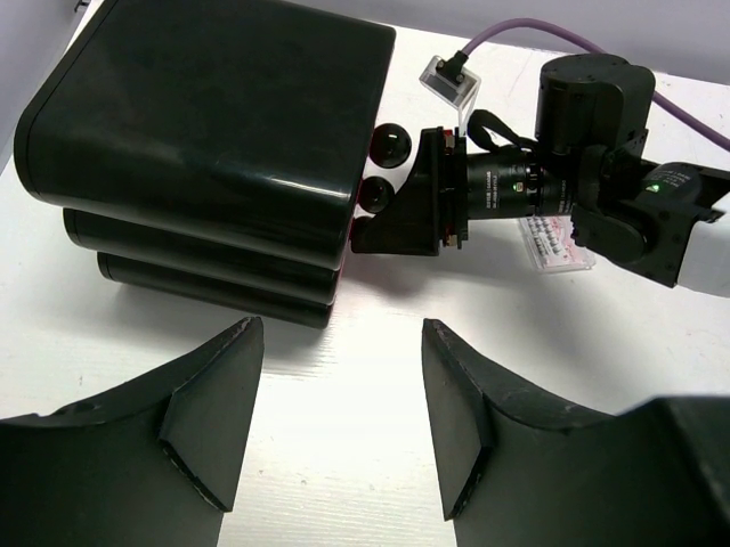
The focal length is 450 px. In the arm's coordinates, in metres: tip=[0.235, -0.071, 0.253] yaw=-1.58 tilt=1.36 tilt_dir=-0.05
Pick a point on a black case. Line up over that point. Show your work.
Black case: pixel (199, 131)
Going straight down, the gripper lands at: (300, 433)
Gap right in the image ~ -0.075 m
Gap up in the image ~ 0.136 m
Image right, in the arm's axes = (cos(yaw), sin(yaw)) = (cos(-1.58), sin(-1.58)) = (-0.009, -1.000)
Image up, in the arm's axes = (-sin(yaw), cos(yaw)) = (1.000, -0.009)
Move = gap right * image right + gap up * image up = -0.075 * (-0.009, -1.000) + 0.136 * (1.000, -0.009) = (0.137, 0.074) m
New position = tip + move = (0.235, -0.071) + (0.137, 0.074) = (0.372, 0.003) m
Distance to move = sqrt(0.137**2 + 0.074**2) = 0.156 m
Already lined up (within 0.02 m)? 0.156 >= 0.02, so no
